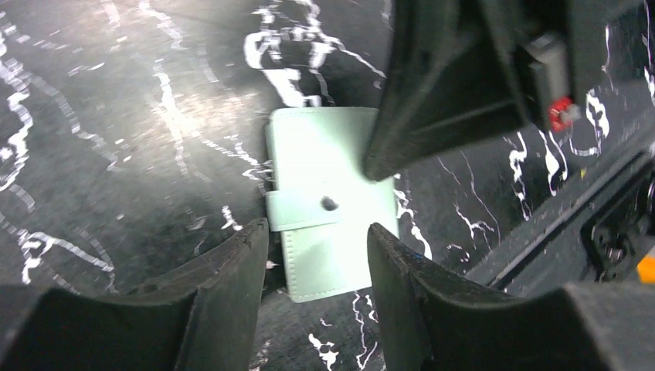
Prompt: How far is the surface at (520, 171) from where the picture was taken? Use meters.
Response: 0.27

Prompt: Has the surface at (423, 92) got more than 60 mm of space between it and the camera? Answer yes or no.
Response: Yes

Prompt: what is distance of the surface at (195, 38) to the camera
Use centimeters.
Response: 18

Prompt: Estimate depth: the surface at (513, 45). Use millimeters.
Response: 114

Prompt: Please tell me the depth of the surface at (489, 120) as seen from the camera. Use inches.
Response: 6

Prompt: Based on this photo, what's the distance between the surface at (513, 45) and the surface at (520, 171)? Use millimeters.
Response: 186

